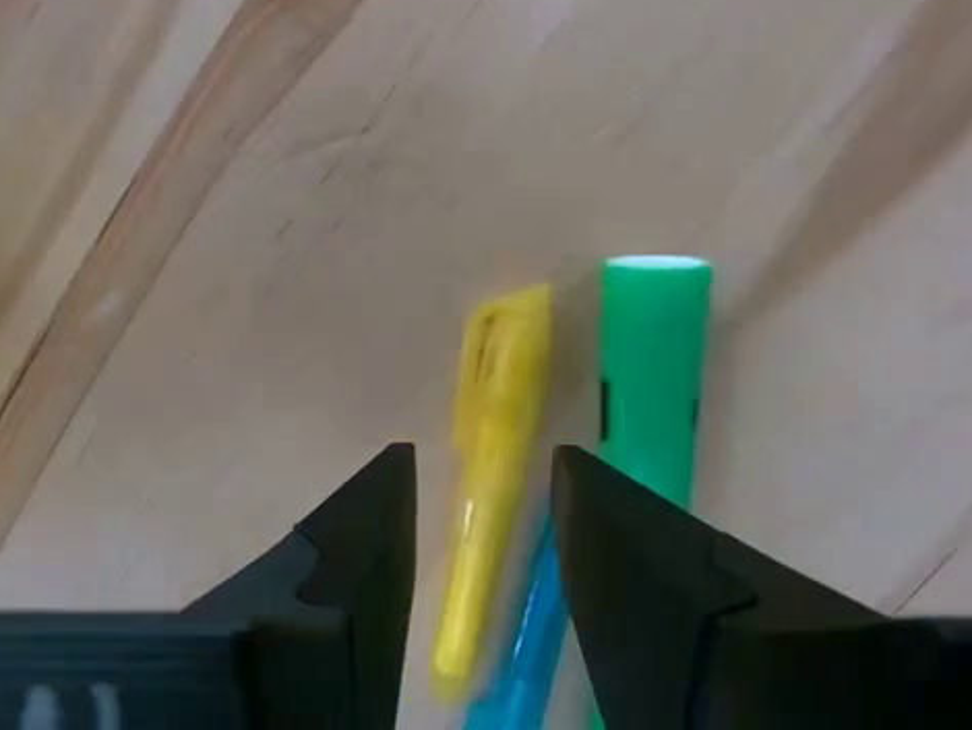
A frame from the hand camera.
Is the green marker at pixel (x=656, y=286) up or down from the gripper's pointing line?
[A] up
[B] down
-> A
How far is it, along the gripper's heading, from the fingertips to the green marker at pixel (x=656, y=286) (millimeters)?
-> 13 millimeters
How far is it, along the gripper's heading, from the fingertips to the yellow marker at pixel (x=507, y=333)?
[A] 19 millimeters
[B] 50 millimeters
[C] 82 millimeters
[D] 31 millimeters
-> A
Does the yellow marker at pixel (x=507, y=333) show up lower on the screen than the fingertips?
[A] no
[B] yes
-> A
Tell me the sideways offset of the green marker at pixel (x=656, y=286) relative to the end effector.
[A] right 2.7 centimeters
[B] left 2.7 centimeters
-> A
